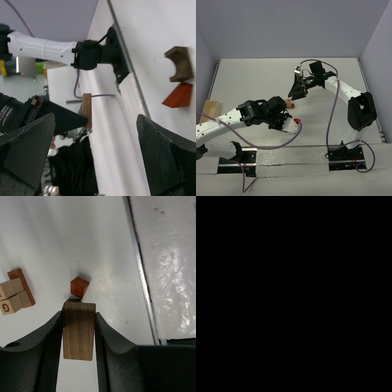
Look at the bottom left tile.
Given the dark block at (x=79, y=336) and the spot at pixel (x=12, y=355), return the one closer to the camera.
the spot at pixel (x=12, y=355)
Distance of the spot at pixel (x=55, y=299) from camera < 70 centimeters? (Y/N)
Y
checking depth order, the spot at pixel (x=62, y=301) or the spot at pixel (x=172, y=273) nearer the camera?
the spot at pixel (x=172, y=273)
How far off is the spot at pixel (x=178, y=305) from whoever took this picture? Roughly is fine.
31 centimeters
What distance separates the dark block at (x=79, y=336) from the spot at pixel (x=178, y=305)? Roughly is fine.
23 centimeters
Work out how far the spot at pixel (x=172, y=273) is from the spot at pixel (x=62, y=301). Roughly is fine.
23 centimeters
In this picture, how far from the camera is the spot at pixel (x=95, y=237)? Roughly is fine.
30 centimeters
